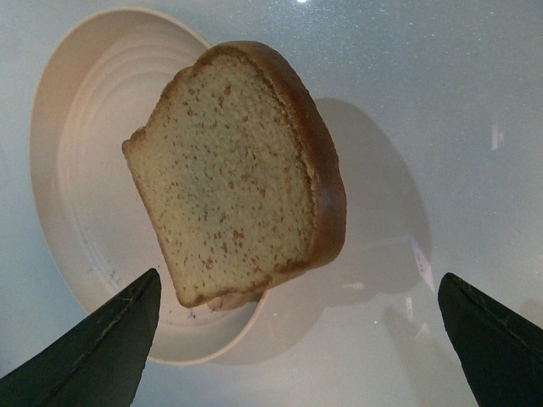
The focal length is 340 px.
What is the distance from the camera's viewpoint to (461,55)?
0.14m

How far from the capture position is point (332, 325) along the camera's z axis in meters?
0.19

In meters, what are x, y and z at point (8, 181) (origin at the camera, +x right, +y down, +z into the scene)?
(-0.269, -0.026, 0.342)

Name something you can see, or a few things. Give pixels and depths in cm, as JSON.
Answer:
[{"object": "plate", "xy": [76, 128], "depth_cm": 25.1}, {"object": "bread", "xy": [229, 179], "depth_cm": 14.4}]

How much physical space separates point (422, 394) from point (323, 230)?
0.12 metres

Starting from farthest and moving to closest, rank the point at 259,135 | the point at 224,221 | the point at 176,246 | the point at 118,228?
the point at 118,228 > the point at 176,246 > the point at 224,221 > the point at 259,135

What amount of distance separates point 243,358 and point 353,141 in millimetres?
160

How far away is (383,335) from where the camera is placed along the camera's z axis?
0.18 metres

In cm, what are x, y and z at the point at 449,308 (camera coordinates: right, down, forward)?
(5.1, 2.9, 9.7)

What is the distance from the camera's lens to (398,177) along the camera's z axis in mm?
163

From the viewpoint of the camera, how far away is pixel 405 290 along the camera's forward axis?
0.17 meters

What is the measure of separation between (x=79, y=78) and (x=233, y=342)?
20.2cm

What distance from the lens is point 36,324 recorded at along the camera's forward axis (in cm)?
36.0

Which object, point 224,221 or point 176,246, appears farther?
point 176,246

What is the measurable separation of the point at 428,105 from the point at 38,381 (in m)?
0.17

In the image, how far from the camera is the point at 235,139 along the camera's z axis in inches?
5.33

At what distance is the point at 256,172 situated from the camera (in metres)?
0.13

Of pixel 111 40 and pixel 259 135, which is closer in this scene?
pixel 259 135
